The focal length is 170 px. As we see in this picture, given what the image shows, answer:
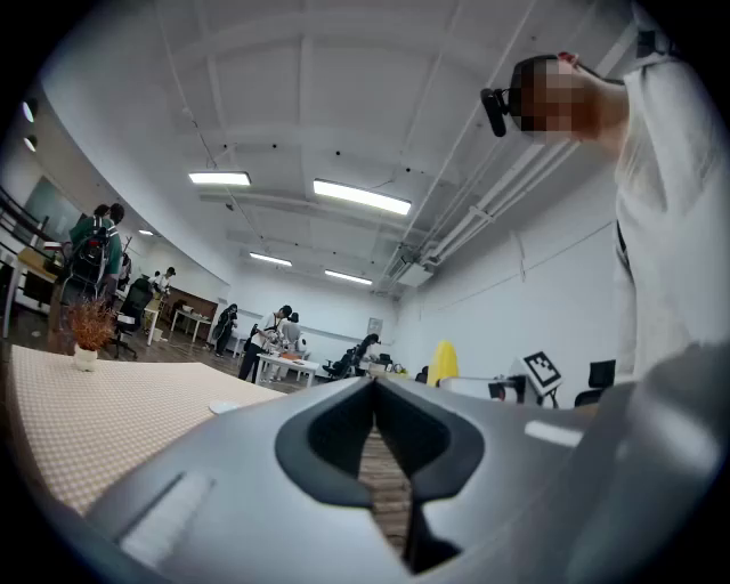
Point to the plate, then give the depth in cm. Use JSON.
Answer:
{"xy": [227, 405], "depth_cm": 57.4}

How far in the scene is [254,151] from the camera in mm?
2036

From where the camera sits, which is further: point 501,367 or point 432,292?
point 432,292

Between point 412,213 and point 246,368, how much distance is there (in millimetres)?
3853

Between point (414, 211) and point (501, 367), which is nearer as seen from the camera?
point (501, 367)

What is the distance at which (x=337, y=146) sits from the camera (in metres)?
2.003

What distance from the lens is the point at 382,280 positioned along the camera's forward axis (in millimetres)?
4881

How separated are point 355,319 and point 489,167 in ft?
15.818

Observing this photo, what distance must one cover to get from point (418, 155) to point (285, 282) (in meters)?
4.824

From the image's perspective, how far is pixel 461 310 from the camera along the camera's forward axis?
2.469m

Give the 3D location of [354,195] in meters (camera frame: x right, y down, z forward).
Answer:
(-0.173, -1.114, 1.864)

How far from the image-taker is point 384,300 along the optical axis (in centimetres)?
560.3

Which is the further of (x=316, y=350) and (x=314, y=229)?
(x=316, y=350)

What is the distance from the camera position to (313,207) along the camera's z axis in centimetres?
302.0

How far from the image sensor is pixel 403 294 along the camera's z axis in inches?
217.20

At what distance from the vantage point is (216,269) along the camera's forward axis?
3.915m

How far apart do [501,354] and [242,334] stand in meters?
5.733

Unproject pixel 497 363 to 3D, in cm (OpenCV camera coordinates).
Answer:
(142.4, 80.8, 155.6)
